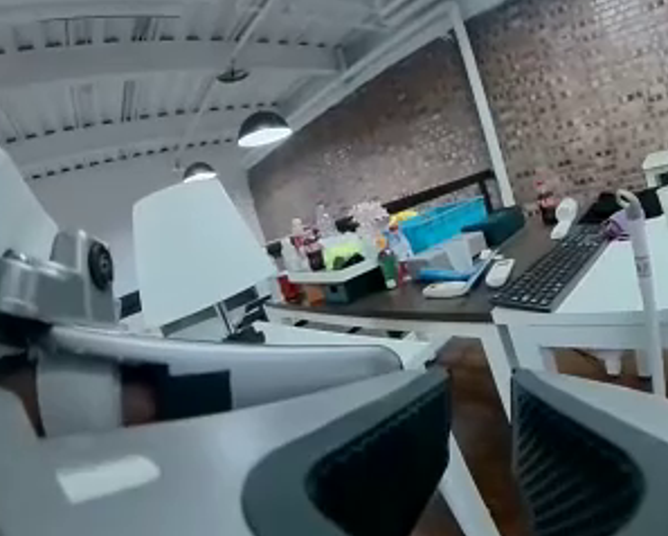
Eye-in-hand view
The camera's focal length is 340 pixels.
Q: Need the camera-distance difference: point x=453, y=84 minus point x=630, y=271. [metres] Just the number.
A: 2.24
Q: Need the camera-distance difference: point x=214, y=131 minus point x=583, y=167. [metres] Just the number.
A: 3.01
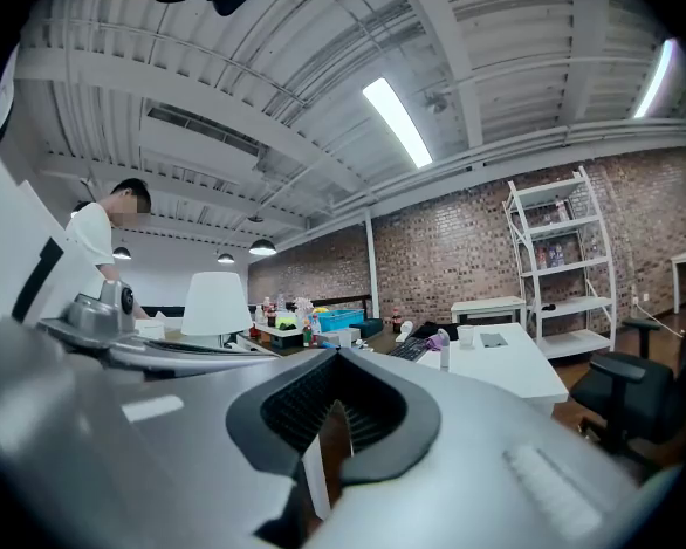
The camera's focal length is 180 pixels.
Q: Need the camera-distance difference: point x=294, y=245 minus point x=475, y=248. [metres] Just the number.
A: 2.44
